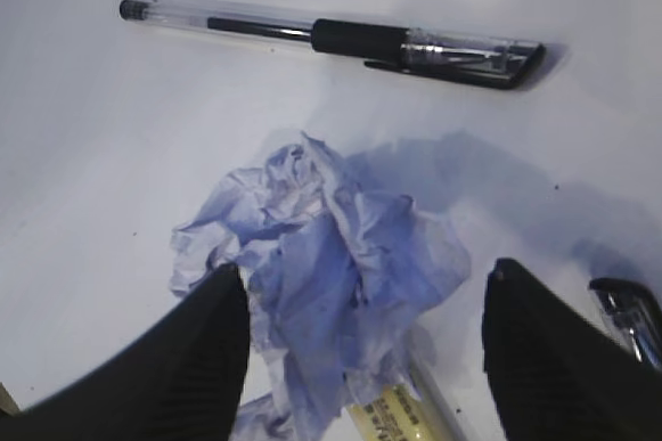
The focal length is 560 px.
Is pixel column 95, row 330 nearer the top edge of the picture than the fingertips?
No.
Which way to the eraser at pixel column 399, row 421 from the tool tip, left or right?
The side of the gripper that the eraser at pixel column 399, row 421 is on is the right.
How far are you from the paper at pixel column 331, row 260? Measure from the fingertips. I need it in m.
The Euclidean distance from the gripper fingertips to the paper at pixel column 331, row 260 is 0.012 m.
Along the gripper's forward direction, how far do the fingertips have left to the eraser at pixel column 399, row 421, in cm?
The approach depth from the fingertips to the eraser at pixel column 399, row 421 is about 1.5 cm.
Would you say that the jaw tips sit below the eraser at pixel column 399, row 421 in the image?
No.
